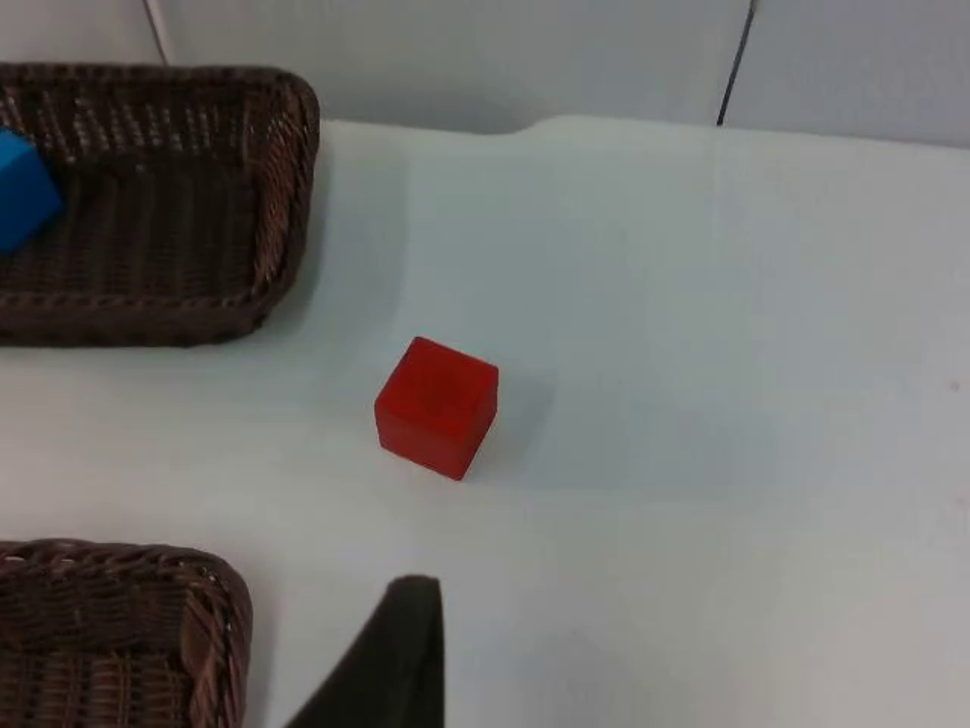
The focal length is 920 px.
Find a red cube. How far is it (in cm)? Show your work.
Position in the image: (435, 408)
Edges: (412, 460), (460, 352)
Size in pixels = √((460 − 412)² + (460 − 352)²) = 118 px
Actual size ≈ 6.4 cm
Depth = focal length × actual size ÷ size in pixels = 920 × 6.4 ÷ 118 = 49.9 cm
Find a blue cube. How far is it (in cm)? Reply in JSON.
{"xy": [28, 193], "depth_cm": 54.7}
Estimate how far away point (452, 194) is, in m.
0.612
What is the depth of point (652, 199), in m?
0.610
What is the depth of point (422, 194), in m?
0.612
